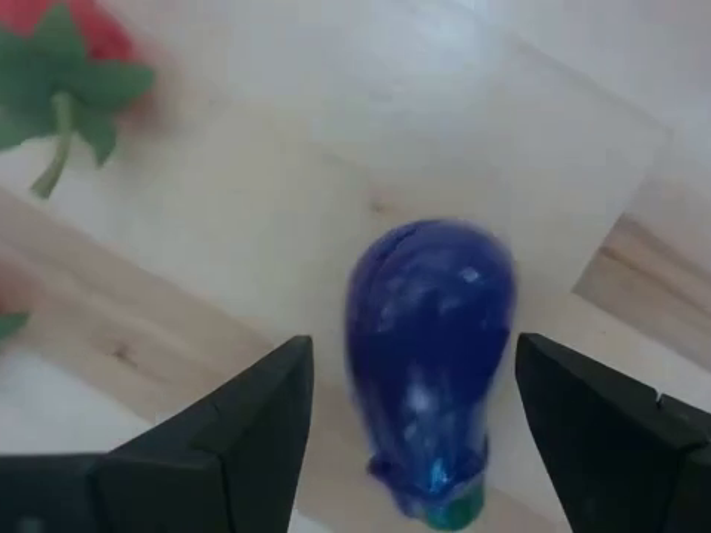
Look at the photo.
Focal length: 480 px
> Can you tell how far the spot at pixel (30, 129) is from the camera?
0.107 meters
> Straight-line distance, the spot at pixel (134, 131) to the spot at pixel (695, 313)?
0.147 meters
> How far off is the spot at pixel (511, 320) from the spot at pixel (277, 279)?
0.060 meters
